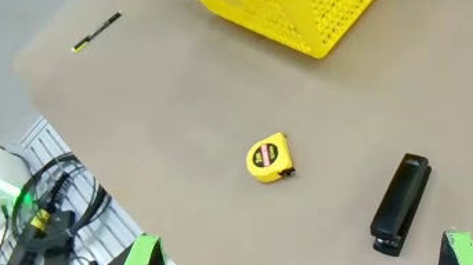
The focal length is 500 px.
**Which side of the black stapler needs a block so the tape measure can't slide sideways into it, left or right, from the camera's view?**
left

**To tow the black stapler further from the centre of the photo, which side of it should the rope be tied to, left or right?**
right

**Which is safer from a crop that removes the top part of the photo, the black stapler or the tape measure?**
the black stapler

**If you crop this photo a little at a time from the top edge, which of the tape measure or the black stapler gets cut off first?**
the tape measure

